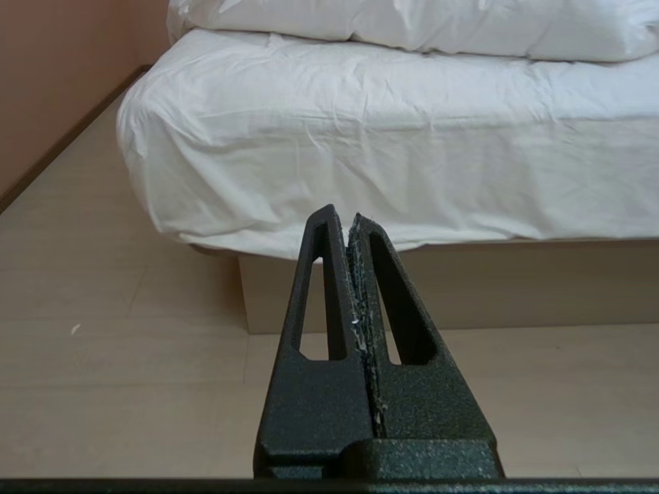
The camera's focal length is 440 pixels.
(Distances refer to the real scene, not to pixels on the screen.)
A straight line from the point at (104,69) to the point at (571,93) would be 217 cm long.
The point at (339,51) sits 84 cm from the camera.
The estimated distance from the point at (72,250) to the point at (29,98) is 72 cm.
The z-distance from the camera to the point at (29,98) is 155 cm.
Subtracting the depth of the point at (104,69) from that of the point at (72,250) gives -90 cm.
